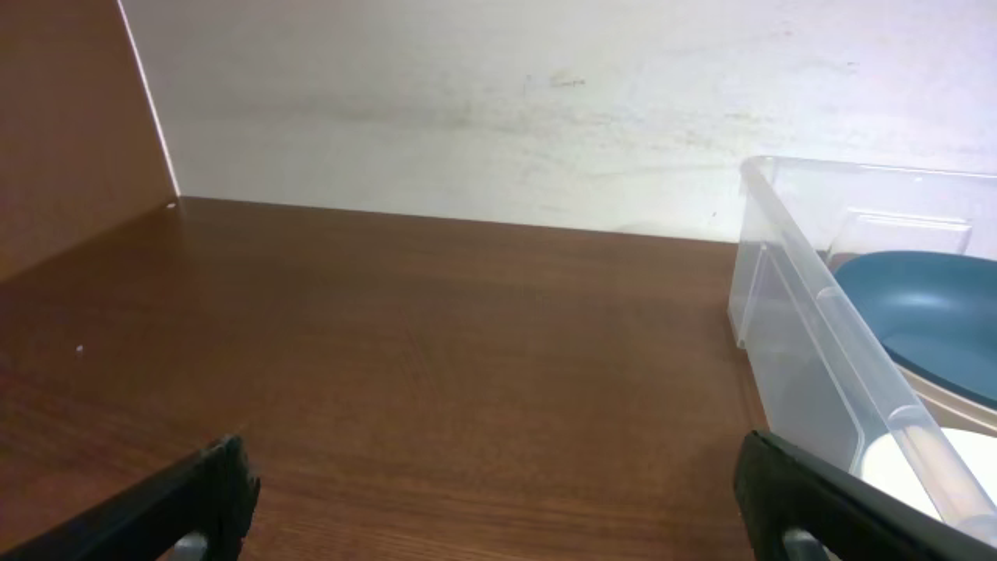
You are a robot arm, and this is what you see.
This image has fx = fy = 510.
Q1. Left or right: where is the container at (829, 211) relative to the jaws?
A1. right

Q2. fingertips to the container at (829, 211), forward component along the approach axis only, in inches? No need to be exact. Say it as you would aloud.
A2. thirteen inches

